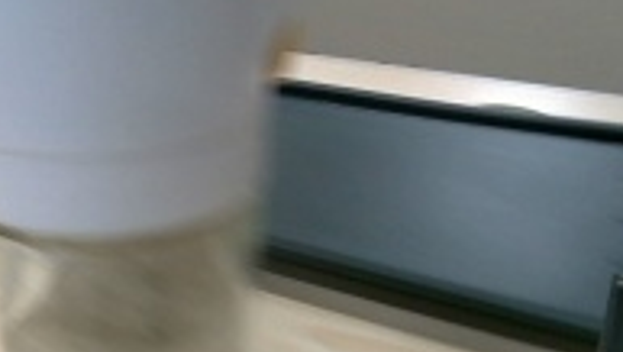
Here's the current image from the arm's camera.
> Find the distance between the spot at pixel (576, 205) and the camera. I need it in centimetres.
35.9 centimetres.
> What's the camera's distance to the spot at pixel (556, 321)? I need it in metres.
0.263 metres.
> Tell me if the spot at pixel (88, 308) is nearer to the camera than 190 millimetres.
Yes.
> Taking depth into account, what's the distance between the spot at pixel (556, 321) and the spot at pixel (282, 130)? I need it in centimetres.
20.2 centimetres.
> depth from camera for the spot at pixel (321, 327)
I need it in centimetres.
27.4 centimetres.
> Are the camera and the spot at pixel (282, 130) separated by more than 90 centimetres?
No.
